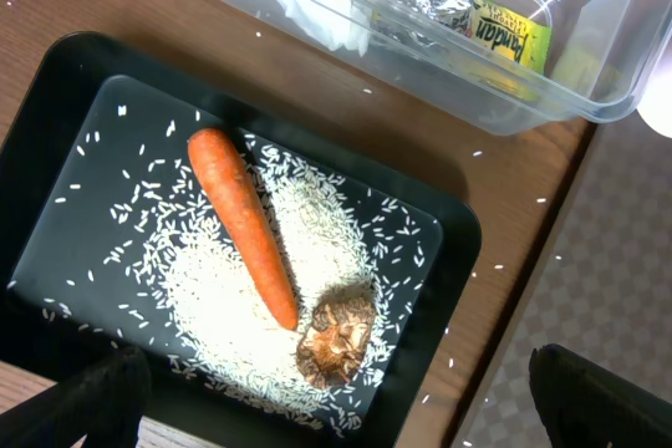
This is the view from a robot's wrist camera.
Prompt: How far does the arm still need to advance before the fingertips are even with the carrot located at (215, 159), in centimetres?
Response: Roughly 16.0 centimetres

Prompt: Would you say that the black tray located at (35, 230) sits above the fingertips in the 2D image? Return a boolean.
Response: True

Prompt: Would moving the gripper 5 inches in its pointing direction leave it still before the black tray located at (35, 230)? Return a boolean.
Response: True

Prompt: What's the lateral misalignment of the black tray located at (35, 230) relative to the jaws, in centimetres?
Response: 19.4 centimetres to the left

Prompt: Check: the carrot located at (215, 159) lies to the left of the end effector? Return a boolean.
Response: True

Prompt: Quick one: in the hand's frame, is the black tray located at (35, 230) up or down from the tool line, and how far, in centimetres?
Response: 4.3 centimetres down

